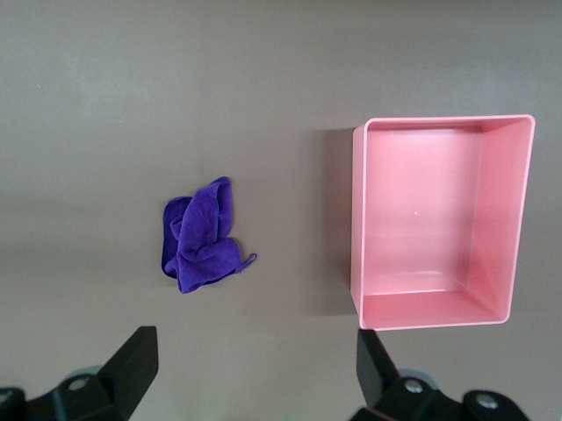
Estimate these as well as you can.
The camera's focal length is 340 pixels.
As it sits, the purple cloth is nine centimetres tall.
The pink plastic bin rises nine centimetres from the table.
